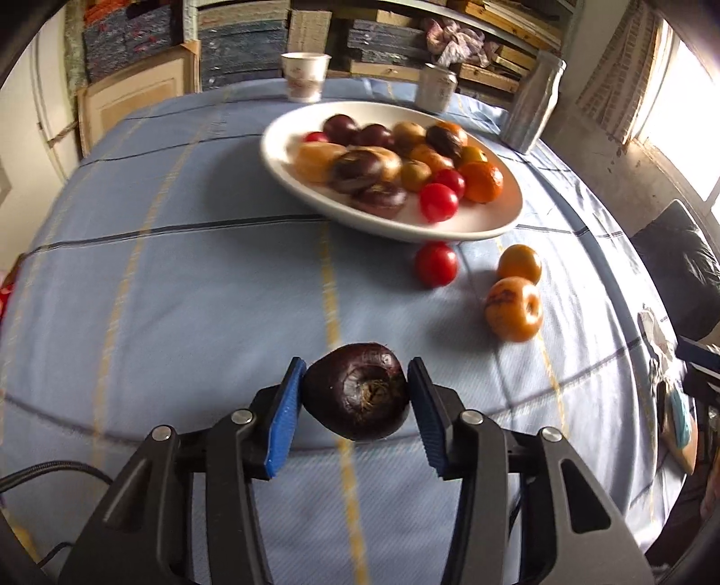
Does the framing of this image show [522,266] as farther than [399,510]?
Yes

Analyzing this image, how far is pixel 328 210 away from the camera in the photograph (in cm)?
17.0

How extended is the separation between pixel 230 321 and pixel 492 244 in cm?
22.0

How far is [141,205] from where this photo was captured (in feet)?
0.646

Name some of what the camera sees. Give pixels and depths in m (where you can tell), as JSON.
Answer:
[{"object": "plate", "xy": [491, 225]}, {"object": "tomato", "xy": [435, 264], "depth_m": 0.171}, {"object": "cup", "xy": [305, 75], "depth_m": 0.318}, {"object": "bottle", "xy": [532, 105], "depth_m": 0.311}, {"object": "worktop", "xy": [180, 270], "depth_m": 0.168}, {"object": "can", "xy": [434, 87], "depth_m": 0.357}]

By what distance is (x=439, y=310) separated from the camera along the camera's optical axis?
0.590 ft

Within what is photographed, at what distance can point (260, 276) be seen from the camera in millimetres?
176

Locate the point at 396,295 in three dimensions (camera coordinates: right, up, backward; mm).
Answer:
(27, 1, -181)

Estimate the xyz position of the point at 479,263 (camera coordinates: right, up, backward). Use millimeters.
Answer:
(101, 28, -210)

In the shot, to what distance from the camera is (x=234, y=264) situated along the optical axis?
0.583 ft

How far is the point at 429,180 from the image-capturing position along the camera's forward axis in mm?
217

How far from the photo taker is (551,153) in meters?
0.408

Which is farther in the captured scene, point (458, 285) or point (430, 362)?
point (458, 285)

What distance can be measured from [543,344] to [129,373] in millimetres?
292

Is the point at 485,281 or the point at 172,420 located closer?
the point at 172,420

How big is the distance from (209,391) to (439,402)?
0.120 m

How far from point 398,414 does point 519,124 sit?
0.504 m

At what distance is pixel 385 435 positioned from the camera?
0.103 metres
